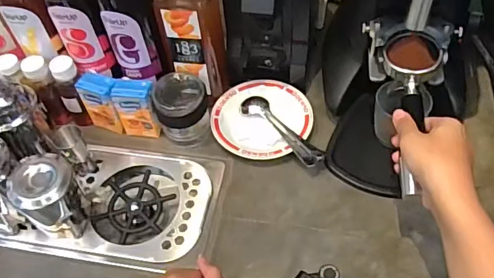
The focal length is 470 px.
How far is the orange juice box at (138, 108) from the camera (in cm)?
65.1
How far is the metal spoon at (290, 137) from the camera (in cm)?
65.0
